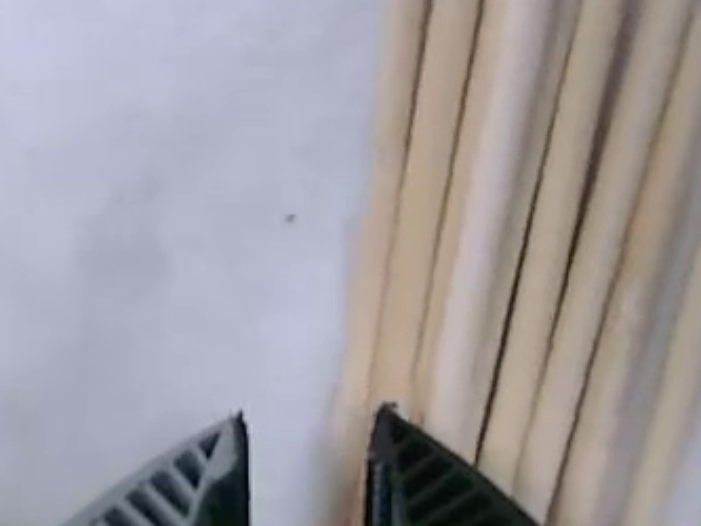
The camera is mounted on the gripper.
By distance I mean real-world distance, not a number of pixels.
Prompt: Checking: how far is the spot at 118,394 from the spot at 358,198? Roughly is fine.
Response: 5 centimeters

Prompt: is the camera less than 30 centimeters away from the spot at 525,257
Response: yes

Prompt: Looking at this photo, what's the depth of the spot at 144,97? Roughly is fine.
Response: 13 centimeters

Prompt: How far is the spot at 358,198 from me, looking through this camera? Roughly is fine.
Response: 13 centimeters

